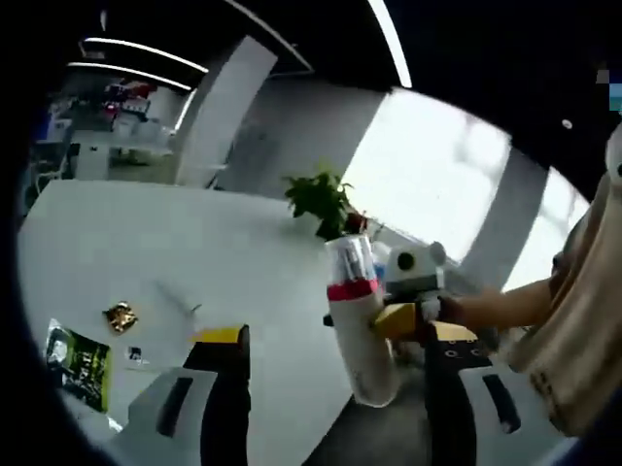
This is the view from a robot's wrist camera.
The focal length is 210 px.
1. How far is the white pillar seen at <219, 112> from me, looking through this camera, in metres?
2.01
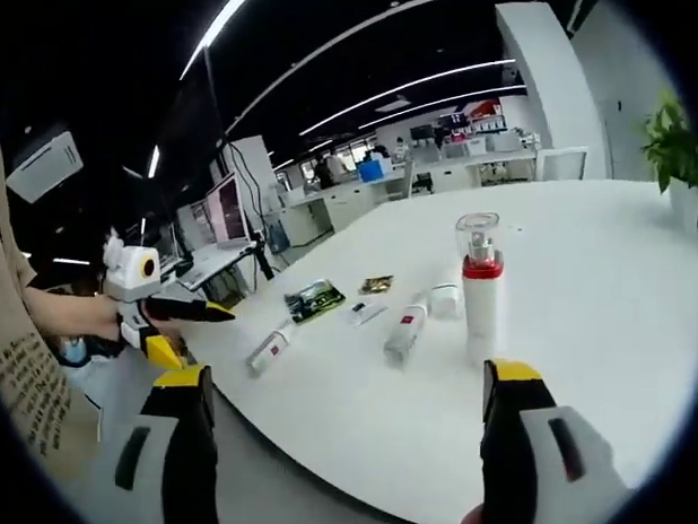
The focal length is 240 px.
2. How far is the spot at pixel <308, 306> from me, looking through this camera, in metres?
0.51
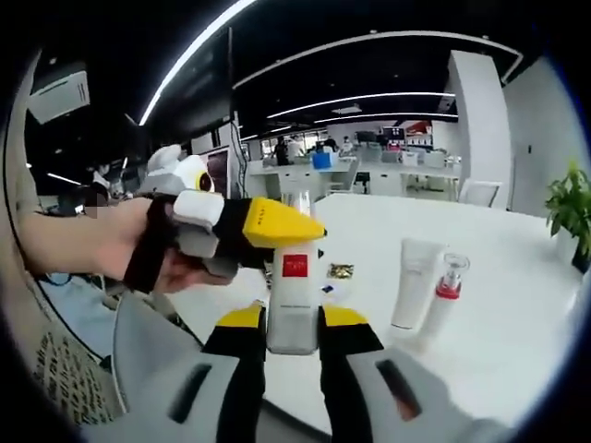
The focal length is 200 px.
3. How far is the white tube seen at <413, 281> from me, looking through this camera, in metres?
0.22
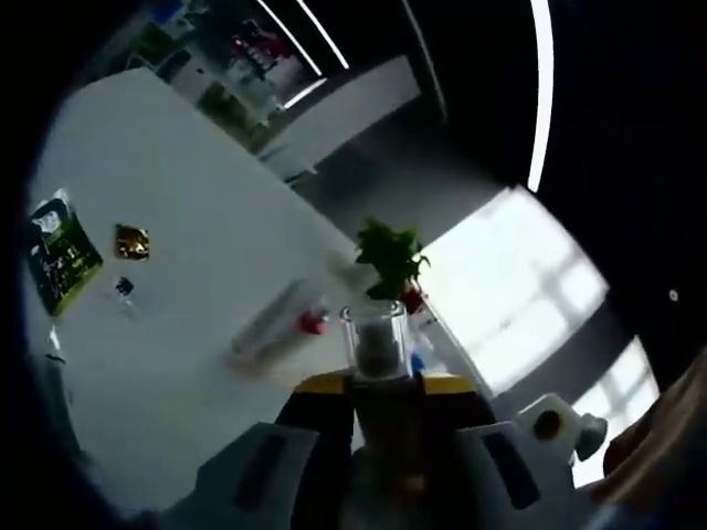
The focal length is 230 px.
4. How far is the plant seen at <389, 255> from me, looking through this camera, in metres?
1.04
